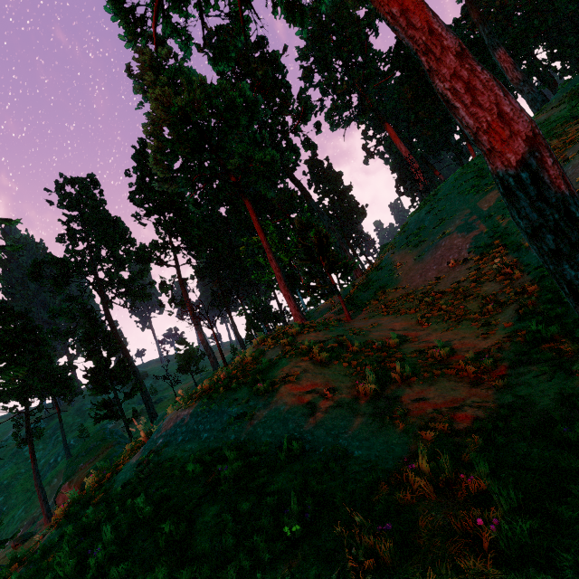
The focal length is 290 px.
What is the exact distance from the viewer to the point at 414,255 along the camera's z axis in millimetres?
18141

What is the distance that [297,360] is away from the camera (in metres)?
9.05

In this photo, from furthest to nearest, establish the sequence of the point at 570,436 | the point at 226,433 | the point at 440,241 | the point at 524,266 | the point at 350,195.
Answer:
the point at 350,195
the point at 440,241
the point at 524,266
the point at 226,433
the point at 570,436

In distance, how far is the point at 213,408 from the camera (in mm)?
7648

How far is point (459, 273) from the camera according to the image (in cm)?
1396

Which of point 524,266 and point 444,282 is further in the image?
point 444,282

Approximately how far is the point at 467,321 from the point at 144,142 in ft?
128

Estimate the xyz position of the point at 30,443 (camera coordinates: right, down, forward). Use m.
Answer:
(-28.41, 16.91, 31.73)

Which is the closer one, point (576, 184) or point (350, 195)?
point (576, 184)

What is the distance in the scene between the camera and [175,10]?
30.5ft

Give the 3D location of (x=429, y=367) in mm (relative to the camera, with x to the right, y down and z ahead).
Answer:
(3557, 1991, 7367)

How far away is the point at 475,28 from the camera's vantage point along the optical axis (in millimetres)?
47188

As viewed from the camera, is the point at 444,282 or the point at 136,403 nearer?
the point at 444,282

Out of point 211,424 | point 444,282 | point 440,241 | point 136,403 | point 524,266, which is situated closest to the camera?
point 211,424

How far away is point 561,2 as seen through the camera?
4212 cm

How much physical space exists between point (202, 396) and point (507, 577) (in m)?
7.43

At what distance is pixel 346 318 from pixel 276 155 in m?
10.6

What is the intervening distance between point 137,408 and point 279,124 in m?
52.1

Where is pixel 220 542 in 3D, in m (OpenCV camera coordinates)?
(-1.00, 3.64, 4.16)

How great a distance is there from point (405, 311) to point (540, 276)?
16.5 ft

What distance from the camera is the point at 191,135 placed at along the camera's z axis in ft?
61.5

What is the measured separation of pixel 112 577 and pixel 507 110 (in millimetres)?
8366

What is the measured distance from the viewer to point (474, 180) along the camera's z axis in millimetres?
18266
